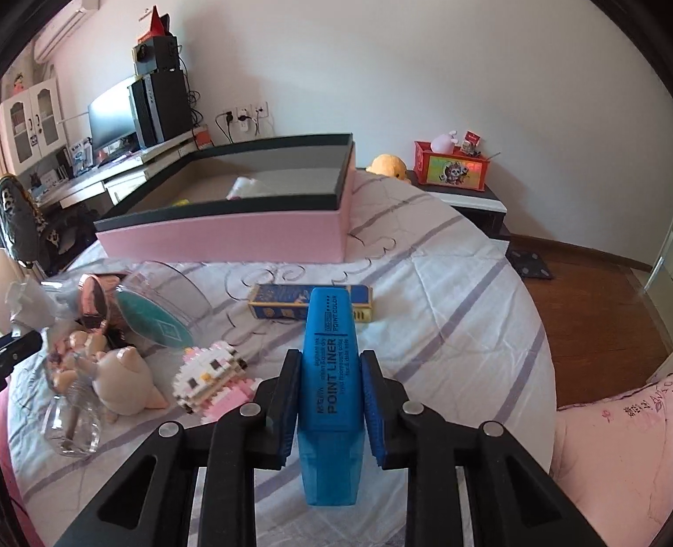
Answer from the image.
Input: Given the spot at pixel 146,232 and the spot at pixel 379,152, return the one farther from the camera.
1: the spot at pixel 379,152
2: the spot at pixel 146,232
Output: 1
Input: Where along the depth axis is the spot at pixel 327,176, counting from the camera?
1: 562 mm
2: 364 mm
Output: 2
Input: Is it the spot at pixel 491,301 or the spot at pixel 220,429 that's closer to the camera?
1: the spot at pixel 491,301
2: the spot at pixel 220,429
Output: 2
Input: Say the depth of the spot at pixel 426,139.
1: 1182 mm
2: 12561 mm
3: 5714 mm
4: 2599 mm
Output: 1
